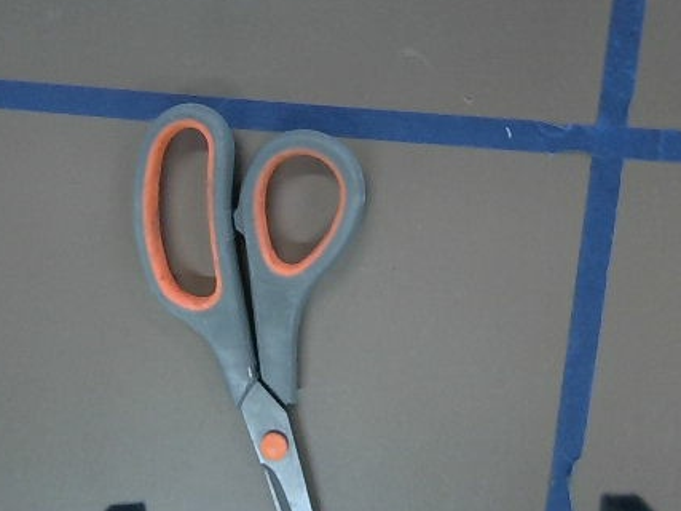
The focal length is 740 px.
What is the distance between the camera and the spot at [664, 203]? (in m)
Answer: roughly 0.238 metres
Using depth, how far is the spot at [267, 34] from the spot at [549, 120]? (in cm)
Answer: roughly 9.5 centimetres
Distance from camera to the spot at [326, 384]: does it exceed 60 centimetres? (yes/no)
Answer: no
